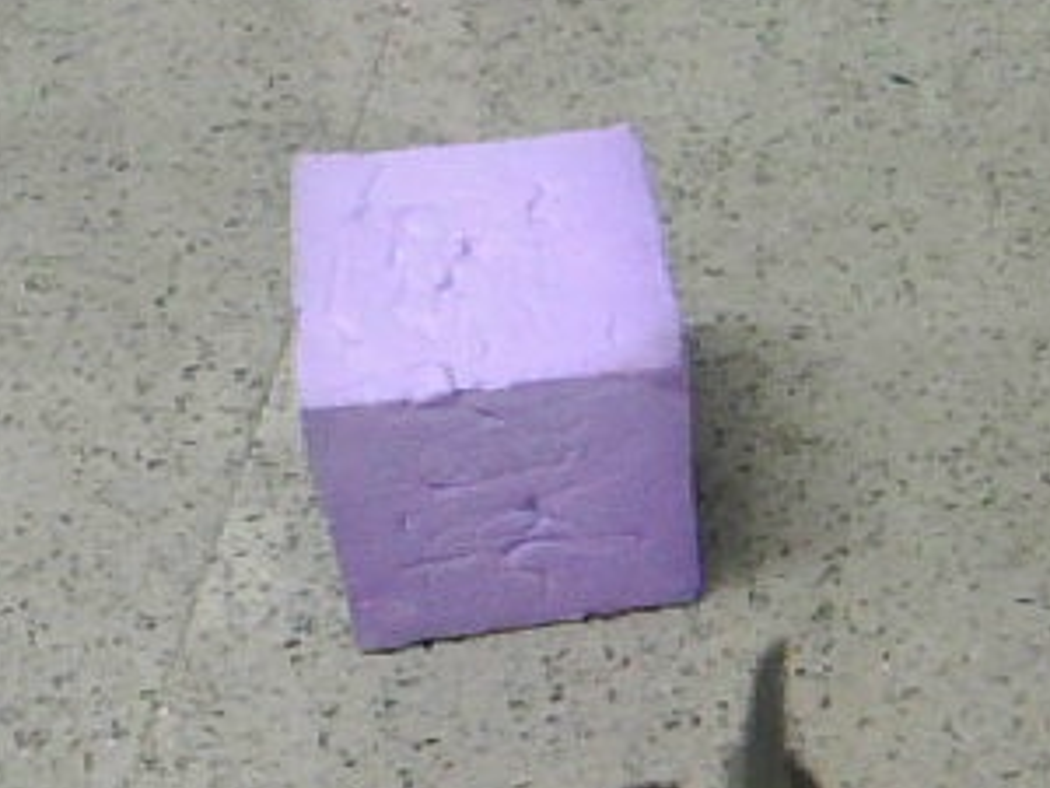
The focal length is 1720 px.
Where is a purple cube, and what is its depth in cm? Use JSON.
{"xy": [495, 390], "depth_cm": 25.4}
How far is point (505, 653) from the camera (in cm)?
29.2
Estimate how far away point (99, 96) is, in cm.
40.4
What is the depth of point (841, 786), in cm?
27.3
